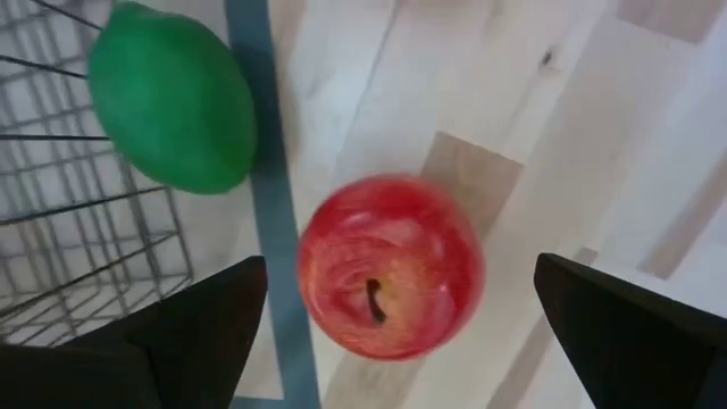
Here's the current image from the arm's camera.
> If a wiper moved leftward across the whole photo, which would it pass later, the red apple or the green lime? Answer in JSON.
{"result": "the green lime"}
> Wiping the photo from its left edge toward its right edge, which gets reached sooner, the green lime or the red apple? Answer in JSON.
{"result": "the green lime"}
